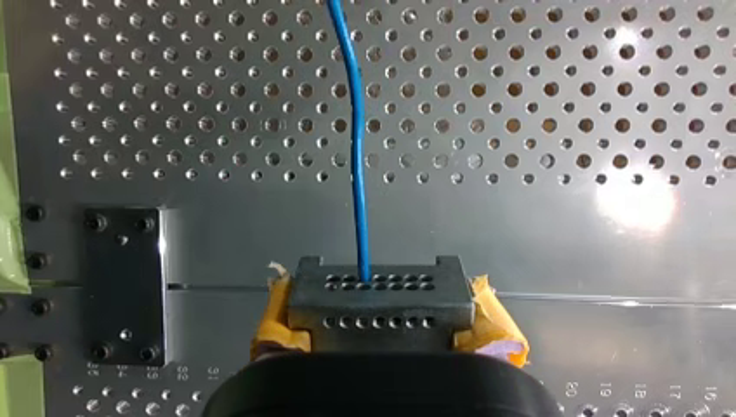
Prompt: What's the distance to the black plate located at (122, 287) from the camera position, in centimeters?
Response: 32.5 centimeters

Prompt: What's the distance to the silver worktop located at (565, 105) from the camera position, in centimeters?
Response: 29.7 centimeters

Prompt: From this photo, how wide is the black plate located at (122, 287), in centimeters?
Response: 5.2 centimeters

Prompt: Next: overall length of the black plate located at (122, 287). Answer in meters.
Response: 0.098 meters

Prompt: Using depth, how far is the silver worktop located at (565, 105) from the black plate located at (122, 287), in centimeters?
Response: 28.6 centimeters

